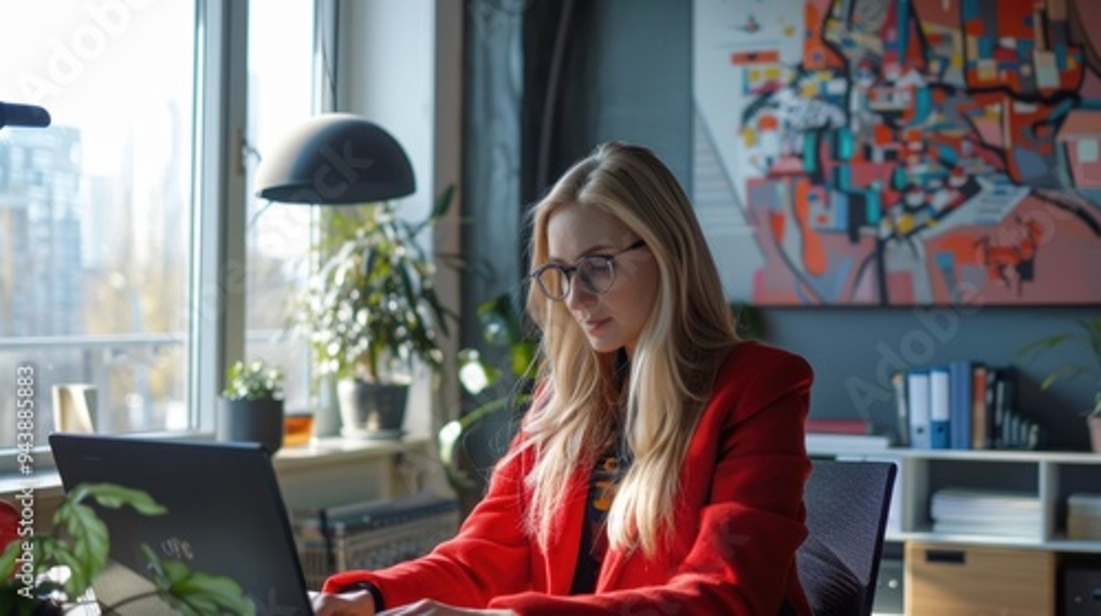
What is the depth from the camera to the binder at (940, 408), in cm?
443.8
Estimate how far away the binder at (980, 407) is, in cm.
442.2
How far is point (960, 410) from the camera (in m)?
4.418
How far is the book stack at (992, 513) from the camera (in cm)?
435.5
